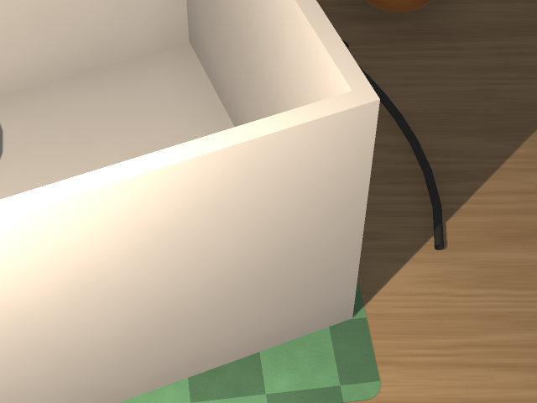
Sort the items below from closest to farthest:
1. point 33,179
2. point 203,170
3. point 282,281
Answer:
point 203,170 → point 282,281 → point 33,179

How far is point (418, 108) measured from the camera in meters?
0.913

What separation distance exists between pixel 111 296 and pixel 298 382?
164 millimetres

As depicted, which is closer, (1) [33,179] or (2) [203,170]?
(2) [203,170]

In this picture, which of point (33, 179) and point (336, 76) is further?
point (33, 179)

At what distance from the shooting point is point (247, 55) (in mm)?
798

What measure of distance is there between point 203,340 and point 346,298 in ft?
0.334

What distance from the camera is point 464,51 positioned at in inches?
37.45

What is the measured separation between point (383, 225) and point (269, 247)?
17.8 cm

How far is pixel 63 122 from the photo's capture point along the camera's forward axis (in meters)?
0.896

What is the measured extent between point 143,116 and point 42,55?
0.090 meters

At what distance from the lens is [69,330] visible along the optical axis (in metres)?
0.668

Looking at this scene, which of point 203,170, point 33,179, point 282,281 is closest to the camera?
point 203,170

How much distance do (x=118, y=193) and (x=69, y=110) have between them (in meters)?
0.328

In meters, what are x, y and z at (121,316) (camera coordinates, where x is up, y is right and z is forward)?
(-0.067, -0.086, 0.679)

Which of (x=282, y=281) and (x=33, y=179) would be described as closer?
(x=282, y=281)

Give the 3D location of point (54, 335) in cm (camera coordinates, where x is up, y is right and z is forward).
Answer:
(-7.7, -12.2, 66.6)

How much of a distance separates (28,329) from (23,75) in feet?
1.022

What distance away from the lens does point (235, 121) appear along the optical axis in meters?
0.887

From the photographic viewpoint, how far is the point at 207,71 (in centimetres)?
92.2

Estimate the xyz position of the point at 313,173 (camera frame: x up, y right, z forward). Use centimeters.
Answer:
(1.6, 2.5, 64.7)

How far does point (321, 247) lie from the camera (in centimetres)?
70.9

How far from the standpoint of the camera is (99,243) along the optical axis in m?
0.617
